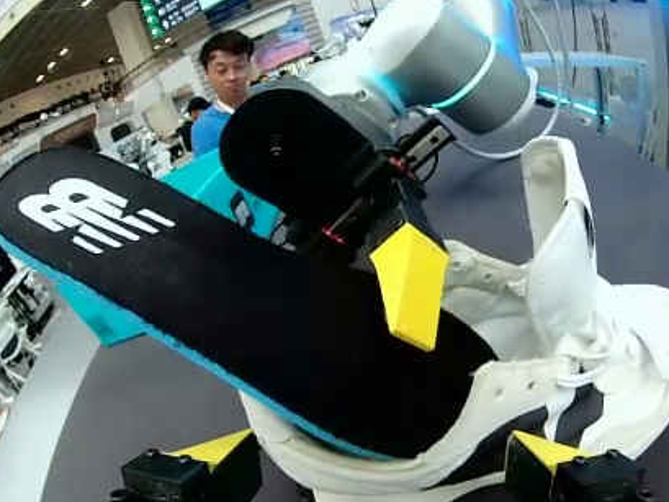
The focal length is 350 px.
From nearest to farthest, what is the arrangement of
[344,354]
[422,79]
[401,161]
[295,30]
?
[344,354] < [401,161] < [422,79] < [295,30]

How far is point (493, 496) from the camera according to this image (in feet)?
0.477

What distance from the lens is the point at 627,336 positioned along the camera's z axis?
122 millimetres

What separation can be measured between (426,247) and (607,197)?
382 millimetres

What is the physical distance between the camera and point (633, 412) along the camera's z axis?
0.111 m

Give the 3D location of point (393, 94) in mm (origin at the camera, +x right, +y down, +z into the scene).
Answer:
(43, -130, 261)

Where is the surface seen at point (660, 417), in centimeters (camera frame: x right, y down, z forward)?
(17.0, 8.1, 10.4)

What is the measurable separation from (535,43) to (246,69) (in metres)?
4.261

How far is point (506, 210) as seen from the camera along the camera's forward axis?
38.3 cm

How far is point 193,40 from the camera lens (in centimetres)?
580.0

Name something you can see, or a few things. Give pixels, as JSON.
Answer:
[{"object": "shoe", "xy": [601, 329]}]

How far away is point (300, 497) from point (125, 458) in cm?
21.8

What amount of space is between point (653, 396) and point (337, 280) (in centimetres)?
17.3

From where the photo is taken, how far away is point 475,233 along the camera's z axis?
0.363 metres

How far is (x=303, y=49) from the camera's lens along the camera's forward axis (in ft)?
18.302

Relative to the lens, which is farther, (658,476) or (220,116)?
(220,116)

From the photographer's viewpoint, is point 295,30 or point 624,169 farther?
point 295,30

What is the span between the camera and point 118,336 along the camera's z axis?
45.1cm
